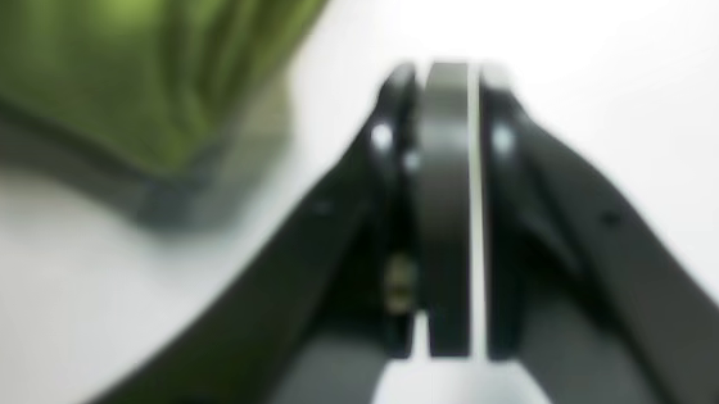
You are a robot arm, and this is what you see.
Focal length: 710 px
From the camera's point of view, how much farther is point <104, 368> than point <624, 254>?
A: 197 millimetres
B: 119 millimetres
C: 43 millimetres
D: 72 millimetres
B
Give me the range from the camera to point <718, 336>.
A: 62 millimetres
B: 135 millimetres
A
how much deeper in the frame is point <248, 57> than point <203, 382>
A: 59 millimetres
B: 261 millimetres
C: 124 millimetres
C
What is the true 3D distance from point <130, 54> to point <718, 336>?
A: 312 millimetres
B: 147 millimetres
B
hey which is further back, point <12, 225> or point <130, 54>
A: point <130, 54>
B: point <12, 225>
B
